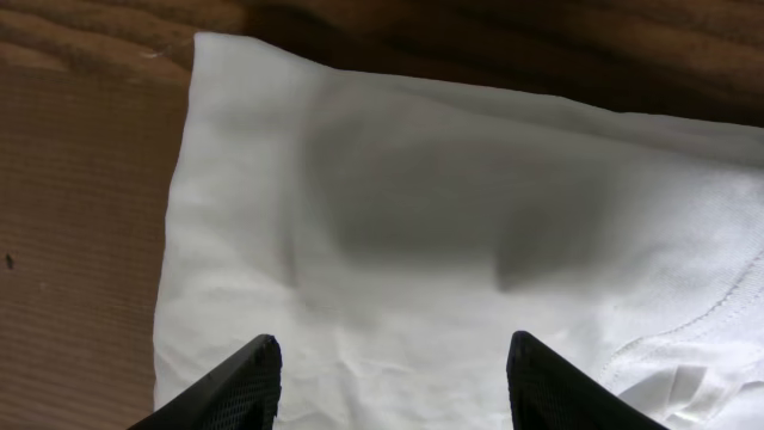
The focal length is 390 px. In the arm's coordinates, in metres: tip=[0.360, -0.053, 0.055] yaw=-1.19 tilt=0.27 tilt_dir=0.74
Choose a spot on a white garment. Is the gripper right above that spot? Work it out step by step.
White garment: at (412, 216)
Going straight down, the gripper lands at: (392, 294)
Offset right in the image ≈ 0.006 m
Offset up in the image ≈ 0.026 m
Image right, in the arm's axes = (cos(yaw), sin(yaw)) = (cos(-1.19), sin(-1.19)) = (0.372, -0.928)
Image up, in the arm's axes = (-sin(yaw), cos(yaw)) = (0.928, 0.372)
Move = offset right × image right + offset up × image up = 0.006 × (0.372, -0.928) + 0.026 × (0.928, 0.372) = (0.026, 0.004) m
Goal = tip + move = (0.360, -0.053) + (0.026, 0.004) = (0.386, -0.049) m
Length of the move = √(0.026² + 0.004²) = 0.026 m
Lined up (within 0.02 m)? 0.026 ≥ 0.02, so no
